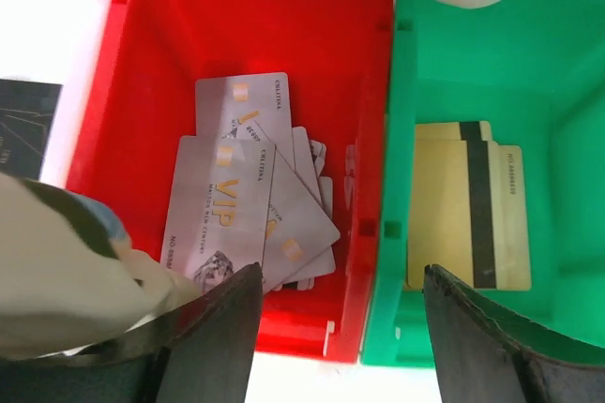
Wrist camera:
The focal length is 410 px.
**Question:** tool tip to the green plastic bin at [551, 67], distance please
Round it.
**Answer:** around 7 inches

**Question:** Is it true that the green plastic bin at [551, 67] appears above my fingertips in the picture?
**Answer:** yes

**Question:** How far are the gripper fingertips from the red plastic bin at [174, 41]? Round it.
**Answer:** around 6 inches

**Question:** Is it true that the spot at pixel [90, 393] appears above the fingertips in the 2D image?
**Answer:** no

